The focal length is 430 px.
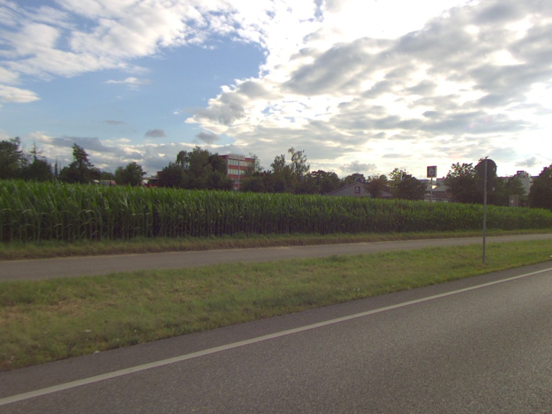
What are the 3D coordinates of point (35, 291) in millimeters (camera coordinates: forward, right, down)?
(7875, -4349, 1480)

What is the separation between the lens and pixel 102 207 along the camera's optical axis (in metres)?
14.4

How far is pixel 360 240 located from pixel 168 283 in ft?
41.5

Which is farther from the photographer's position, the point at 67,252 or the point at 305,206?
the point at 305,206

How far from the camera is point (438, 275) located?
32.7 feet

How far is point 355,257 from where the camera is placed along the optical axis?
1397cm

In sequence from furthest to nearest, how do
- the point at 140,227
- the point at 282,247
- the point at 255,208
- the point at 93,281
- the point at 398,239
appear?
the point at 398,239, the point at 255,208, the point at 282,247, the point at 140,227, the point at 93,281

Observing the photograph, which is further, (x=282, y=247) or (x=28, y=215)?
(x=282, y=247)

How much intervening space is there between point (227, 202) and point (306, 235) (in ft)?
11.6

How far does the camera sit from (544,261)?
1329 centimetres

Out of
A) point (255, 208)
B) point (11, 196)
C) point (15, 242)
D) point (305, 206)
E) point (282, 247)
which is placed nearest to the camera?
point (15, 242)

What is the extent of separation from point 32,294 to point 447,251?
14822 millimetres

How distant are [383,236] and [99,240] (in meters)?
13.6

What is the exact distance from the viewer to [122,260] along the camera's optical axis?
11.9m

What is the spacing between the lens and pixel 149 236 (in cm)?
1561

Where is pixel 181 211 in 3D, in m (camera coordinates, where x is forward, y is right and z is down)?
(15.41, -3.37, 0.16)

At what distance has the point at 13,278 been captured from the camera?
9047mm

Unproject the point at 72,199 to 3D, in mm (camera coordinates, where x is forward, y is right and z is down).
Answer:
(13528, -6325, -224)

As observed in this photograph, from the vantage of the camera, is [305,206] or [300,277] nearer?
[300,277]

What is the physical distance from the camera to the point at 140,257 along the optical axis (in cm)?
1248

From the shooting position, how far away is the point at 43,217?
12.9 meters

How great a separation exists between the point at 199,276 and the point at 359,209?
13.6m

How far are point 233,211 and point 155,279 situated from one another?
26.3ft
